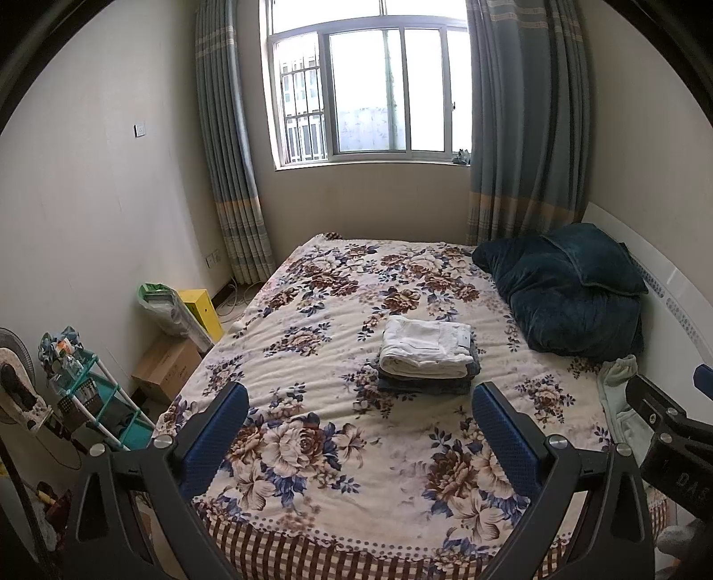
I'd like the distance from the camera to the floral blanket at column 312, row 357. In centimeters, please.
104.8 centimeters
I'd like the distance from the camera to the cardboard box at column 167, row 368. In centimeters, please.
137.7 centimeters
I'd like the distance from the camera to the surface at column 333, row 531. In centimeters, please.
51.3 centimeters
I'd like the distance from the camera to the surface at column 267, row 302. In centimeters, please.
143.3 centimeters
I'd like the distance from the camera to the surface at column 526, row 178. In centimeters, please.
143.3 centimeters
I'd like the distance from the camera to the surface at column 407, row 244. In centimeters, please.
179.1 centimeters
